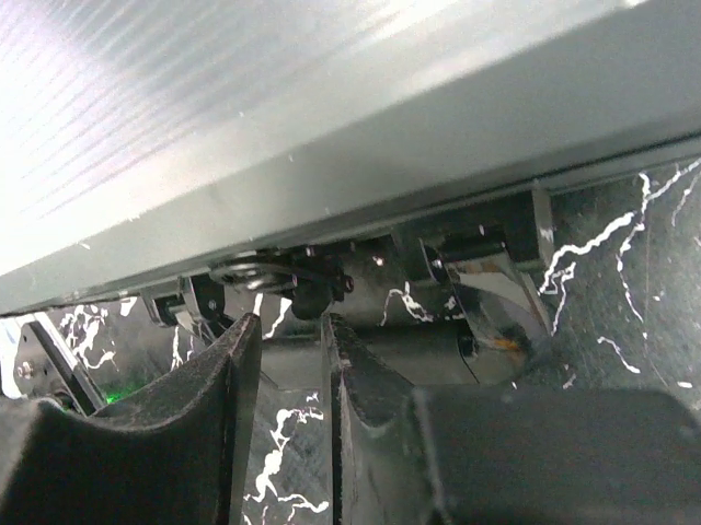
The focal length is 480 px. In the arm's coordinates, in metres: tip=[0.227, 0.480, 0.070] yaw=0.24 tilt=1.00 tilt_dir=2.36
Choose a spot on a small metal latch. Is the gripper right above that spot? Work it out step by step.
Small metal latch: at (285, 272)
Spot straight below the gripper: (372, 304)
Gap right in the picture ≈ 0.004 m
Gap up in the picture ≈ 0.017 m
Picture right, in the arm's axes = (cos(yaw), sin(yaw)) = (cos(0.24), sin(0.24)) = (0.971, 0.238)
Picture up, in the arm's axes = (-sin(yaw), cos(yaw)) = (-0.238, 0.971)
Move = gap right × picture right + gap up × picture up = 0.004 × (0.971, 0.238) + 0.017 × (-0.238, 0.971) = (0.000, 0.017) m
Goal = tip + move = (0.227, 0.480) + (0.000, 0.017) = (0.227, 0.497) m
Distance to move = √(0.000² + 0.017²) = 0.017 m
Lined up (within 0.02 m)? 0.017 < 0.02, so yes
